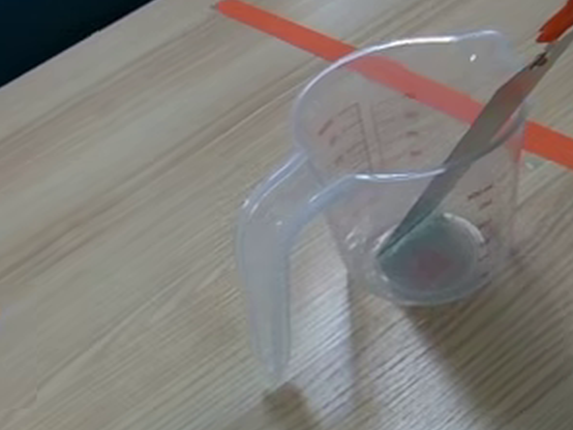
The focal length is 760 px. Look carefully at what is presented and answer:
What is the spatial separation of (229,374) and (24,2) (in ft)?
1.414

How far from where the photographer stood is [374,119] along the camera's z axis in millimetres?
350

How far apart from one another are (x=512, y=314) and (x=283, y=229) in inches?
4.24

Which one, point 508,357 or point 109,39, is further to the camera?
point 109,39

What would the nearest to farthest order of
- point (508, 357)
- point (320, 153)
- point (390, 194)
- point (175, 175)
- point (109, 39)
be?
point (390, 194), point (508, 357), point (320, 153), point (175, 175), point (109, 39)

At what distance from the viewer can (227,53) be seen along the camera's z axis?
545mm

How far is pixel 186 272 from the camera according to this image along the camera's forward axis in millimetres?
383

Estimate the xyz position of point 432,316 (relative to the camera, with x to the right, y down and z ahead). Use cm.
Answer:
(6.2, 4.4, 33.0)

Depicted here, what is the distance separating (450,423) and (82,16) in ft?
1.625

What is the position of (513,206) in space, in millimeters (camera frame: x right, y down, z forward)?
(91, -3, 315)

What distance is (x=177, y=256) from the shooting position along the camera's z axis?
1.292ft

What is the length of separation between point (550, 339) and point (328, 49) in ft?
0.892

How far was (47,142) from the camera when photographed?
1.678 ft

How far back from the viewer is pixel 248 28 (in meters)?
0.565

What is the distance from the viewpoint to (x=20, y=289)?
0.403m

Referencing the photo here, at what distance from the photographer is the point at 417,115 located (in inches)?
13.81

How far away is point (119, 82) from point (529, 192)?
0.308 meters

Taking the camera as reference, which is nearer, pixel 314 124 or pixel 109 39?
pixel 314 124

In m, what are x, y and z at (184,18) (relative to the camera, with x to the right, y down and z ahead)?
(-0.080, -0.153, 0.601)

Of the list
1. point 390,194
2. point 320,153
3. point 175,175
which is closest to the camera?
point 390,194

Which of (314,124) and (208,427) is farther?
(314,124)

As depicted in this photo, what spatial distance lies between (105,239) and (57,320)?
0.060 m

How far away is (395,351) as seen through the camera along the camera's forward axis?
0.318 m
